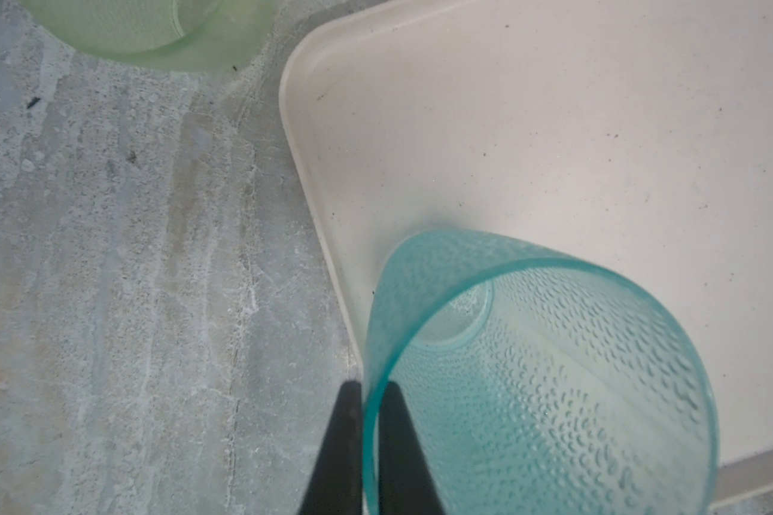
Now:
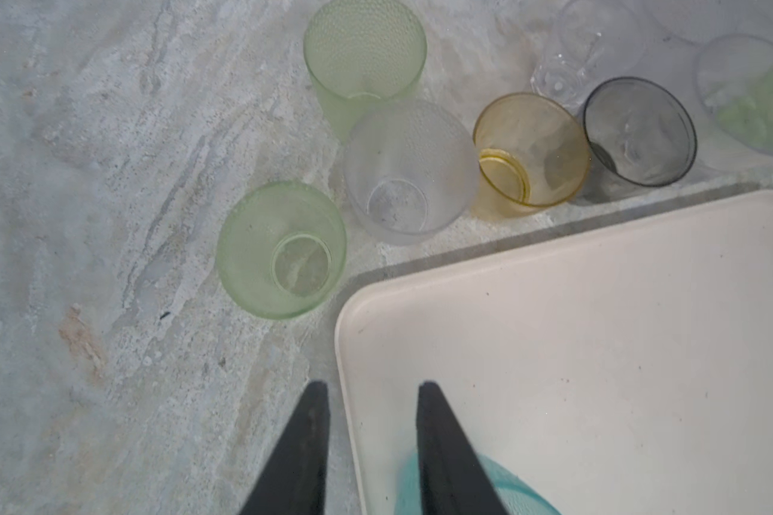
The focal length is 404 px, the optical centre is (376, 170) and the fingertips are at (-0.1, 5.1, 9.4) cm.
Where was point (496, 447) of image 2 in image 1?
[514, 224]
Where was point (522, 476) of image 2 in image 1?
[559, 247]
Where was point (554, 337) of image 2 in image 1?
[602, 77]
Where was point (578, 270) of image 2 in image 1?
out of view
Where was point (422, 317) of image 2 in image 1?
[409, 69]
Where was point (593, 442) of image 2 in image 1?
[643, 206]
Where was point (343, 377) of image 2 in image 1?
[299, 161]
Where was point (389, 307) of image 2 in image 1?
[359, 60]
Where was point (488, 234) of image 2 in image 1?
out of view
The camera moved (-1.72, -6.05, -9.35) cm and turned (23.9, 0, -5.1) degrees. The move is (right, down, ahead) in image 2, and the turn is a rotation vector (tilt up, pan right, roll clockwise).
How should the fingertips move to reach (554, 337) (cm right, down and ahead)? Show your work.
In image 1: (602, 77)
Lens distortion: small, but non-square pixels can throw off triangulation
Depth by eye: about 29.1 cm
Right of the camera: about 12.9 cm
Down from the camera: about 11.2 cm
From the fingertips = (right, down, depth) - fingertips = (12.9, 11.2, 29.1) - (-0.1, 5.1, 9.4) = (13.0, 6.1, 19.7) cm
If I closed now, would that point be between the fingertips? no
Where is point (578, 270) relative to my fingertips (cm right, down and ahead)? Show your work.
In image 1: out of view, so can't triangulate
Depth by eye: about 30.6 cm
Right of the camera: about 15.4 cm
Down from the camera: about 7.1 cm
From the fingertips = (right, down, depth) - fingertips = (15.4, 7.1, 30.6) - (-0.1, 5.1, 9.4) = (15.5, 2.0, 21.2) cm
If I closed now, would that point be between the fingertips? no
